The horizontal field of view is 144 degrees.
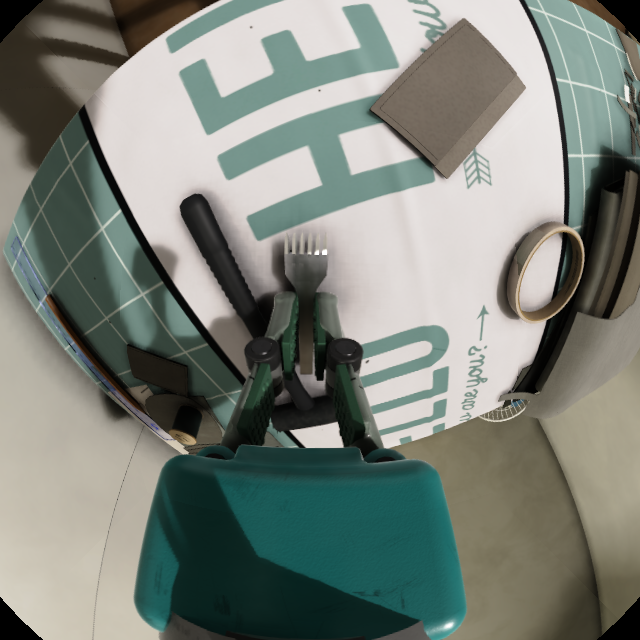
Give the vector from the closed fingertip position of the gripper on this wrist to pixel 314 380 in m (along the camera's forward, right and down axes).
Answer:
(0.066, 0.003, 0.046)

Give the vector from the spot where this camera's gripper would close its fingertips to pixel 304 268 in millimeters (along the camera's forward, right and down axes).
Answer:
(-8, 0, -29)

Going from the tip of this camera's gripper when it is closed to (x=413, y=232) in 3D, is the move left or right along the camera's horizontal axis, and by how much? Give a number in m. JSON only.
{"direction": "right", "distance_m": 0.060}

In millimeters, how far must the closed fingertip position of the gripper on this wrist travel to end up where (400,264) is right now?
66

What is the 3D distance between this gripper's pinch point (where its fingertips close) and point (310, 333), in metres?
0.02

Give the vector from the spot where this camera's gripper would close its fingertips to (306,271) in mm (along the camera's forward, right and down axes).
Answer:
(-7, 1, -27)

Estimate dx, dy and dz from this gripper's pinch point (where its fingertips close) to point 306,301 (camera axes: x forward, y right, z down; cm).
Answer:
(0.4, 0.0, -1.3)

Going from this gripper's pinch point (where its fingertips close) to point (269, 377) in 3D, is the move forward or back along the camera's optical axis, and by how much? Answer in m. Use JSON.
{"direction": "back", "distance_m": 0.040}

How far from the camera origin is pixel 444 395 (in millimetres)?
224

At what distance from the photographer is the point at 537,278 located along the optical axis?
0.15m

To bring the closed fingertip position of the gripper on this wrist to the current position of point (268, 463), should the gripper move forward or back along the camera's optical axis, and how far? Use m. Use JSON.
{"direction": "back", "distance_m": 0.083}

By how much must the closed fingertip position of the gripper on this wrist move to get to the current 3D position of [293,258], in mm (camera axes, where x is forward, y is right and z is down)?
(-10, -6, -34)

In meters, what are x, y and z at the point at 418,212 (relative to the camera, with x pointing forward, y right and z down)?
(0.125, 0.054, -0.059)

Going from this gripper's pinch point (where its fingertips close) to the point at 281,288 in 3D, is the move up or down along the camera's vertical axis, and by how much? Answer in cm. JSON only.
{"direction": "up", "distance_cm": 2.2}

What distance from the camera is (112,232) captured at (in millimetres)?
122

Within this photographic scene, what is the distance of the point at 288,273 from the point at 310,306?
0.91 inches

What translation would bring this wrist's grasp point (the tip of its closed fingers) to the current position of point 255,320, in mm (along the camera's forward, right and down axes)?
(12, -31, -2)

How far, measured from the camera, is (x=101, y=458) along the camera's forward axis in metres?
0.20

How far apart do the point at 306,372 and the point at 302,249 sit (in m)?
0.09
